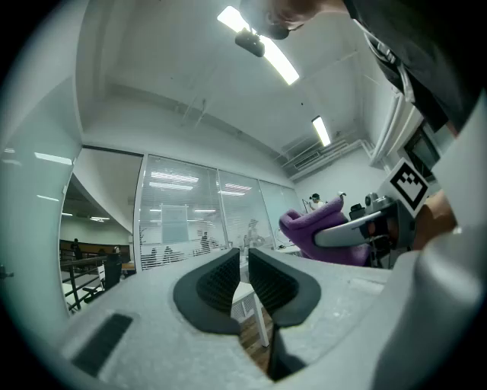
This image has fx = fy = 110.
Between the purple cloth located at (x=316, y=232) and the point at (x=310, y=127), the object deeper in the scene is the point at (x=310, y=127).
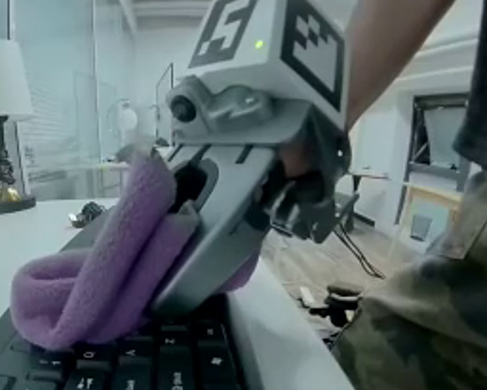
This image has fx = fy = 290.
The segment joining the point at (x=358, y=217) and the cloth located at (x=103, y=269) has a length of 15.3ft.
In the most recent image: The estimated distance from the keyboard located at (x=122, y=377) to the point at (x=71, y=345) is 0.1ft.
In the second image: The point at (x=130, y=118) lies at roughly 6.3ft from the camera.
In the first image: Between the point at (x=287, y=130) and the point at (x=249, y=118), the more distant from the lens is the point at (x=287, y=130).
